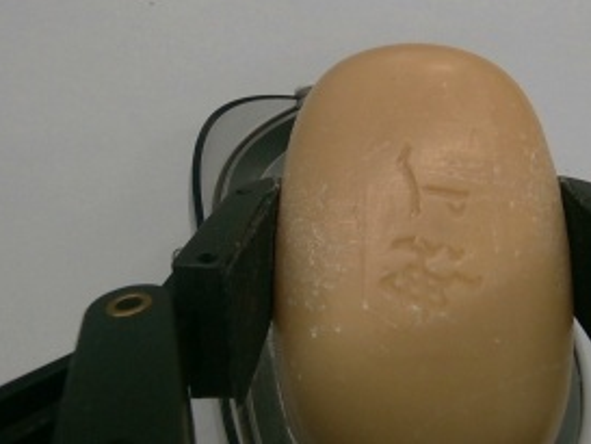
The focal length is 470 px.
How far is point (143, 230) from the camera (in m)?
0.177
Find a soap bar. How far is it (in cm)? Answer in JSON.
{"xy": [423, 286], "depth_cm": 7.3}
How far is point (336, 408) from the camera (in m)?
0.072
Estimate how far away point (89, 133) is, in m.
0.199
